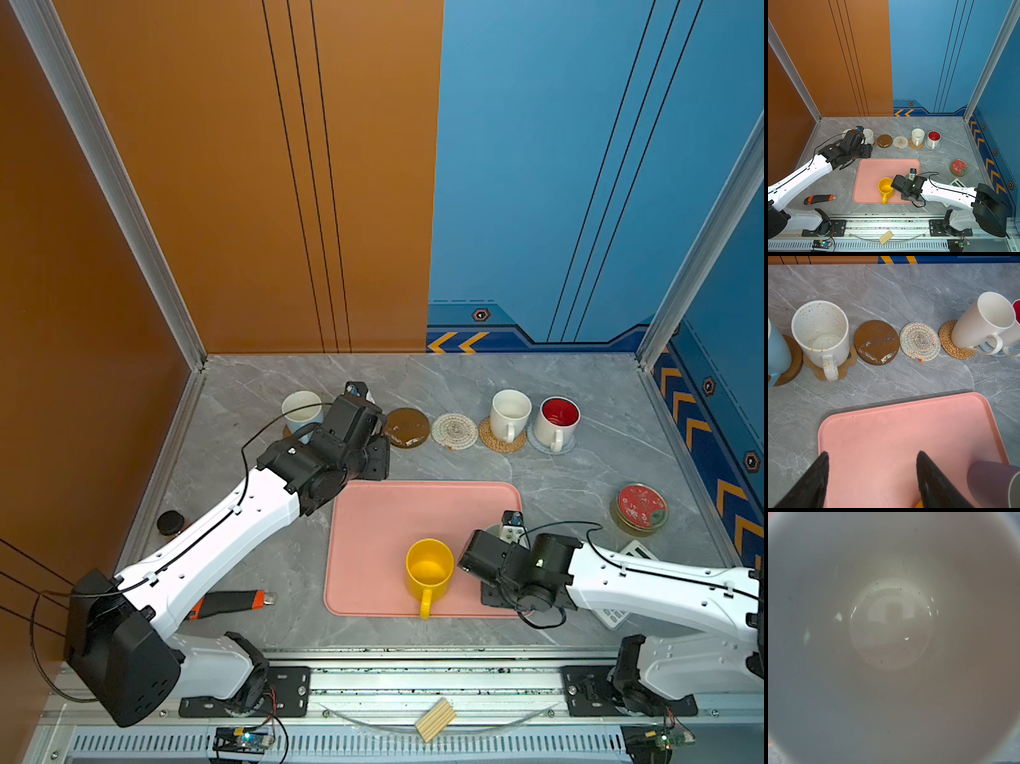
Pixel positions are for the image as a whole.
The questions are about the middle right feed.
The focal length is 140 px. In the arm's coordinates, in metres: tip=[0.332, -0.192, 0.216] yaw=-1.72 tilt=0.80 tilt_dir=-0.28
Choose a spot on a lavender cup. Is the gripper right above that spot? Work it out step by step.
Lavender cup: at (991, 480)
Going straight down, the gripper lands at: (858, 441)
Offset right in the image ≈ 0.223 m
Offset up in the image ≈ -0.059 m
Image right, in the arm's axes = (cos(yaw), sin(yaw)) = (cos(-1.72), sin(-1.72)) = (-0.149, -0.989)
Image up, in the arm's axes = (-sin(yaw), cos(yaw)) = (0.989, -0.149)
Move = offset right × image right + offset up × image up = 0.223 × (-0.149, -0.989) + (-0.059) × (0.989, -0.149) = (-0.092, -0.212) m
New position = tip + move = (0.332, -0.192) + (-0.092, -0.212) = (0.240, -0.404) m
Length of the move = √((-0.092)² + (-0.212)²) = 0.231 m
Lined up (within 0.02 m)? 0.231 ≥ 0.02, so no
